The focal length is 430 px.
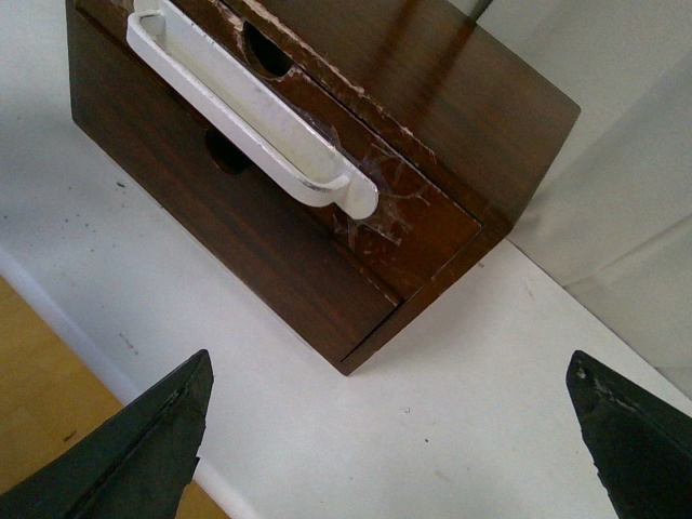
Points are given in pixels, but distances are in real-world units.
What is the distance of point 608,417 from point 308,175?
214 mm

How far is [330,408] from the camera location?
14.00 inches

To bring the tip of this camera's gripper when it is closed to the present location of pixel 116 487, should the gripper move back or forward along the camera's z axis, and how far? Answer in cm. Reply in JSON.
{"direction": "back", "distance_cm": 3.6}

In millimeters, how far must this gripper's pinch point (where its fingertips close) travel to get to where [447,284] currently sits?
171

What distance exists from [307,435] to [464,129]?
25.0 cm

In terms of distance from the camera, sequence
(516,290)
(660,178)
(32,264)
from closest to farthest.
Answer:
(32,264) → (660,178) → (516,290)

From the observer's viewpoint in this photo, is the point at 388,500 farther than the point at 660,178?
No

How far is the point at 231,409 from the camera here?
32.1cm

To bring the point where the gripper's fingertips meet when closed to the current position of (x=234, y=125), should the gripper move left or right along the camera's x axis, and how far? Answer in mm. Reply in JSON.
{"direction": "left", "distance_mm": 72}

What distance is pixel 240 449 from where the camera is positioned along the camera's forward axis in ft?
1.012

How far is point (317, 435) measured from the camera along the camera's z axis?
33.8 centimetres

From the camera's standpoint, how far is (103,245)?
35.1 cm

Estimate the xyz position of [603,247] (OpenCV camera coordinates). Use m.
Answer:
(0.323, -0.022, 0.535)

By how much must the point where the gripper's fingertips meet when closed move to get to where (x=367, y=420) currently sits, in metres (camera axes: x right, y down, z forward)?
(0.010, 0.109, 0.263)

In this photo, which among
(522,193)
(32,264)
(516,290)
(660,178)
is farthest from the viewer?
(516,290)

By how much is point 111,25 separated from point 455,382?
0.426 meters

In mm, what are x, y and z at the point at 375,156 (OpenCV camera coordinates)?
(17, -62, 246)

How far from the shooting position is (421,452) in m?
0.369

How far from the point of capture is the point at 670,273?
50.4cm

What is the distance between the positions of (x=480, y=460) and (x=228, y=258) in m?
0.292

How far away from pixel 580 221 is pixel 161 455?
0.572 meters

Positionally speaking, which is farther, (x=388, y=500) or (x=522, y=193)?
(x=388, y=500)

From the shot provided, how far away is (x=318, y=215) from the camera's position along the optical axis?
0.955 ft

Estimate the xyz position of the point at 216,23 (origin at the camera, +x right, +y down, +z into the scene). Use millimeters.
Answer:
(-79, -147, 259)

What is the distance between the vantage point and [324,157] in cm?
25.8

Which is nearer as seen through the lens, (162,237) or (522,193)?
(522,193)

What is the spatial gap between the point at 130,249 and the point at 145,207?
0.050 meters
